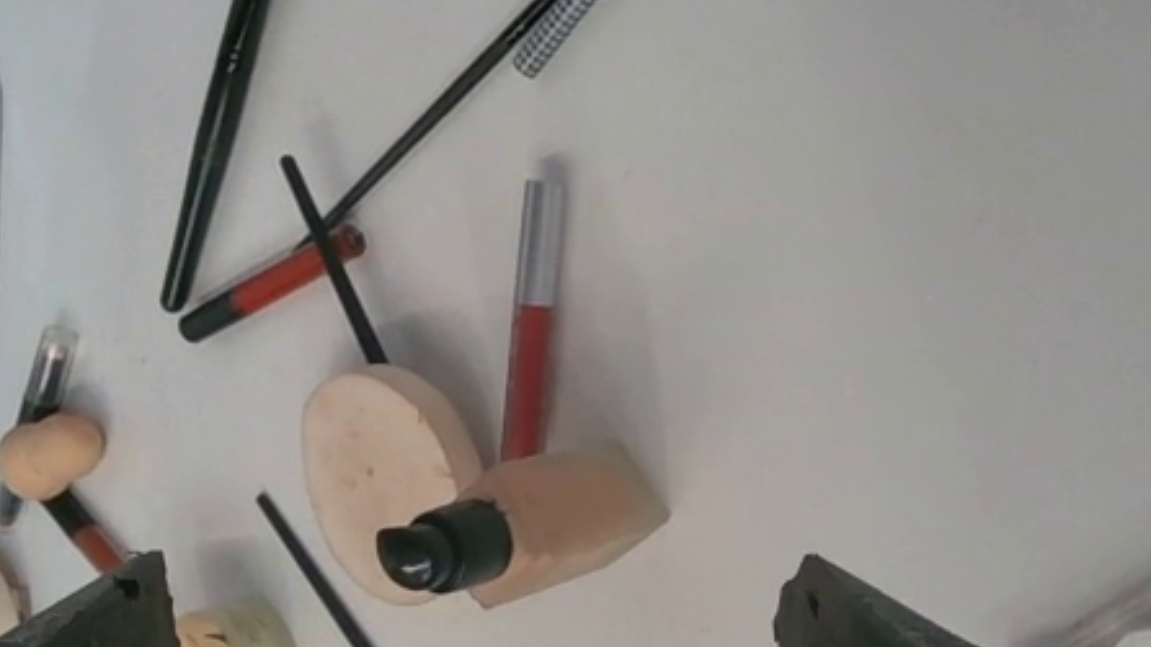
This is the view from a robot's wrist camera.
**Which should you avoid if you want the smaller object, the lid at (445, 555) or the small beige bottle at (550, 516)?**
The small beige bottle

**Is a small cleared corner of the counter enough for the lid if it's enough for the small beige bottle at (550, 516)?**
Yes

